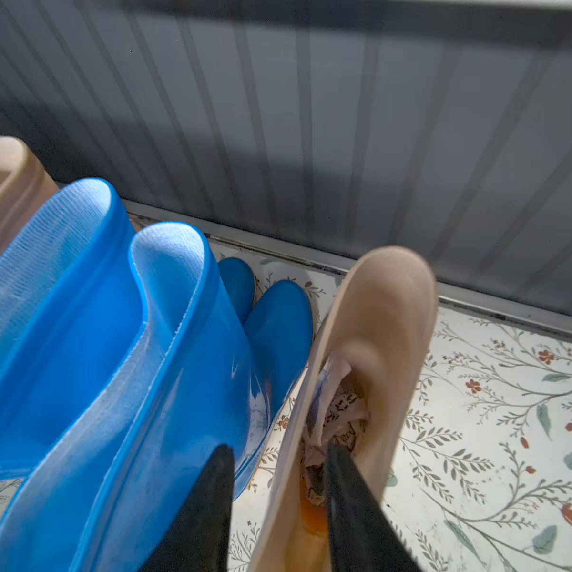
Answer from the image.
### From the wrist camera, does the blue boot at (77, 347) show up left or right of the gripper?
To line up with the blue boot at (77, 347), the gripper must shift left.

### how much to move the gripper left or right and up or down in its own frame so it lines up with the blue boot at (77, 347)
The sideways and vertical offset from the gripper's axis to the blue boot at (77, 347) is 0.113 m to the left and 0.021 m down.

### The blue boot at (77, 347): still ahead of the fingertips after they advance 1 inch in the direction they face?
yes

